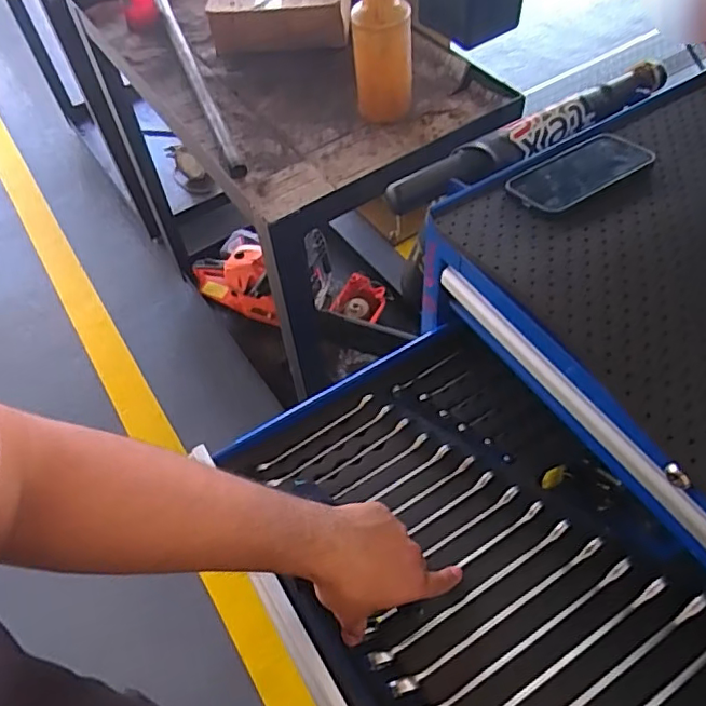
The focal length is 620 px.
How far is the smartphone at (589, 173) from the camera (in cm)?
63.8
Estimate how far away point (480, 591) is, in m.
0.56
